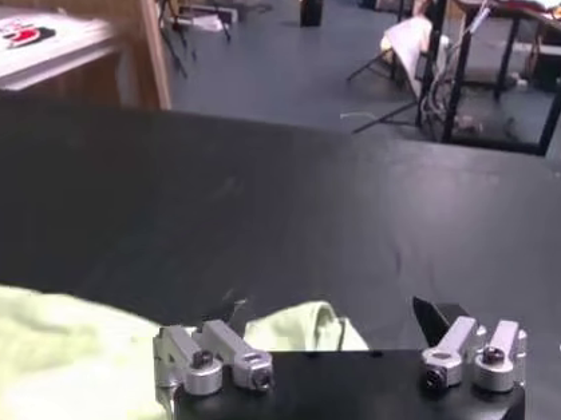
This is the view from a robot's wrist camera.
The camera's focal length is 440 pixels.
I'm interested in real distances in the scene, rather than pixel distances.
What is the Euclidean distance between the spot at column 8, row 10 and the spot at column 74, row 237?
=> approx. 114.8 cm
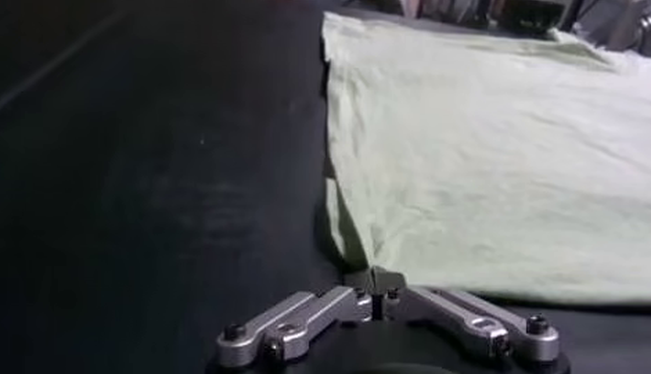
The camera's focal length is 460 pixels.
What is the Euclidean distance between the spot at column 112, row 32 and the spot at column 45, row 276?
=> approx. 29.4 cm
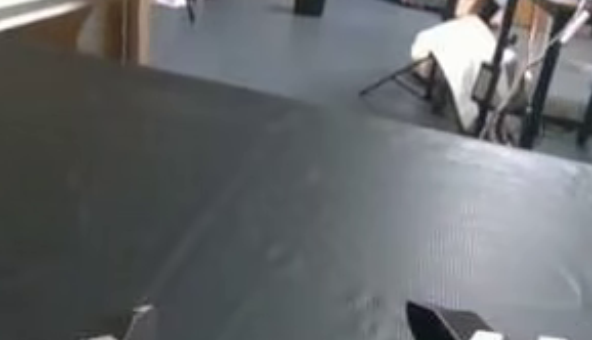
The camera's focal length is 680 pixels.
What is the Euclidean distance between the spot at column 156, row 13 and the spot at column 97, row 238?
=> approx. 435.2 cm
